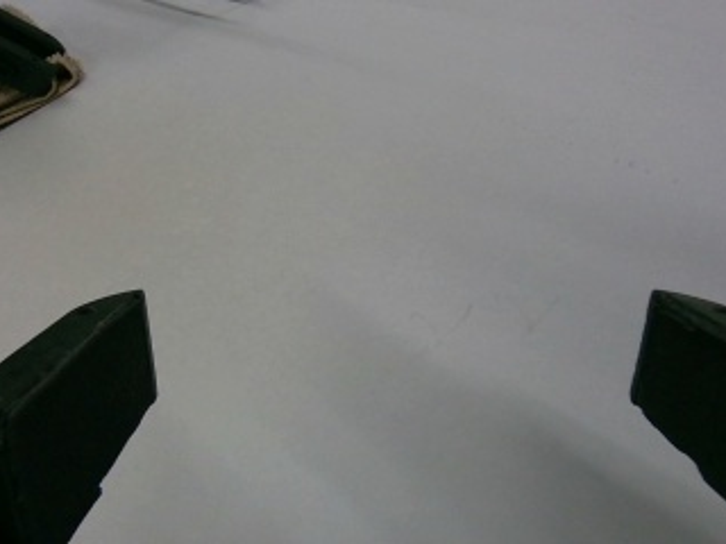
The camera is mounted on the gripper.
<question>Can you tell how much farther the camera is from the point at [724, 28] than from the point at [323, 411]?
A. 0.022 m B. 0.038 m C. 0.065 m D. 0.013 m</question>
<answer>C</answer>
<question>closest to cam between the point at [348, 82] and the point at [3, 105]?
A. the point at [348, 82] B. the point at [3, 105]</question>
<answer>A</answer>
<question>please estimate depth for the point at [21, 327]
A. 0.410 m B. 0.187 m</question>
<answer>B</answer>
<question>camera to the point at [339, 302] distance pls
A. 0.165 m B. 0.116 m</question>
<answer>A</answer>
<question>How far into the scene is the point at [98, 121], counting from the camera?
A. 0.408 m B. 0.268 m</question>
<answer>B</answer>
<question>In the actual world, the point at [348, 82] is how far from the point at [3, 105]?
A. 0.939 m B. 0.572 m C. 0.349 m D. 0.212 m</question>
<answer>D</answer>
